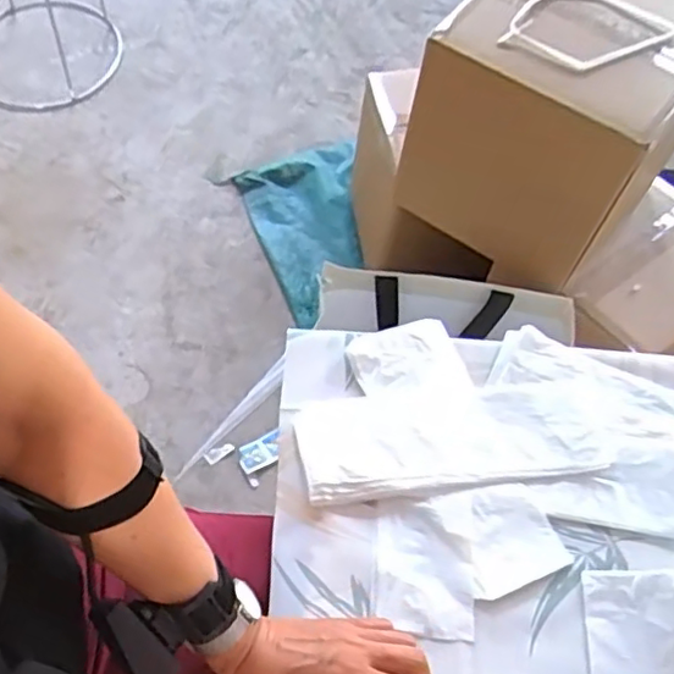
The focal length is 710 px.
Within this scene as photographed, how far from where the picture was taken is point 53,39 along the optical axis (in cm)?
174.0

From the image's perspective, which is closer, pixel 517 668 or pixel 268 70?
pixel 517 668

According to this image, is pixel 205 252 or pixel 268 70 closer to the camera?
pixel 205 252

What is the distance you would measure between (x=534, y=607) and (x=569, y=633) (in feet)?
0.105

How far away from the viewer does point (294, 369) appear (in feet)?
2.219

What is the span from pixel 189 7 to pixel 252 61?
235 millimetres

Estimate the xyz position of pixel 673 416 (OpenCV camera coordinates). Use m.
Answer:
(0.287, 0.076, 0.662)

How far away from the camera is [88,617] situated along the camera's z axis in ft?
1.413

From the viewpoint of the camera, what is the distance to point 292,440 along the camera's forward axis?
0.620 m

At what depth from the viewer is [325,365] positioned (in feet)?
2.226

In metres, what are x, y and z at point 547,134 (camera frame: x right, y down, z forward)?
(0.234, -0.220, 0.929)

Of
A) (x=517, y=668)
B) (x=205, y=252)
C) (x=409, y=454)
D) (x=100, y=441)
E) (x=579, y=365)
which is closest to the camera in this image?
(x=100, y=441)

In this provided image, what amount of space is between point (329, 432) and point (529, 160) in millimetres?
509

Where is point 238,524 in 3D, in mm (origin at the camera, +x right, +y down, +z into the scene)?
(-91, 174, 633)

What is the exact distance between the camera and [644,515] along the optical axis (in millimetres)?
607

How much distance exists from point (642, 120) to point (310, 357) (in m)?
0.453

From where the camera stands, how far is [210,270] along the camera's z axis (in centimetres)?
139.6

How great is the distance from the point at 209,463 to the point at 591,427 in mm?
686

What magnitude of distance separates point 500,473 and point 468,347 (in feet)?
0.439

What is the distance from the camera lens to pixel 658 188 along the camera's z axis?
1.216 meters

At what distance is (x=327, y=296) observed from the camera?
109.2 centimetres

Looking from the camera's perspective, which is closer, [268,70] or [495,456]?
[495,456]

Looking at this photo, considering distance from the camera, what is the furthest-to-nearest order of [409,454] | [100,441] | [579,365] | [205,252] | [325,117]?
[325,117] → [205,252] → [579,365] → [409,454] → [100,441]
